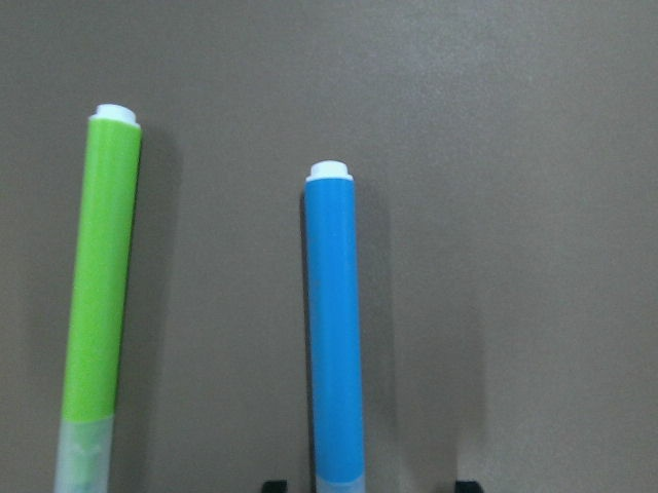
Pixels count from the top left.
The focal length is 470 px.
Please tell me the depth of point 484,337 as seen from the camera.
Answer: 151 millimeters, roughly.
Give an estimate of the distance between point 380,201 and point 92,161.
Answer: 88 millimeters
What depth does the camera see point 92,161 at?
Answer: Point 92,161 sits about 138 millimeters away.
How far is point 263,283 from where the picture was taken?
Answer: Estimated at 151 millimeters.
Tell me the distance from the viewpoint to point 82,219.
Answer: About 139 millimeters.
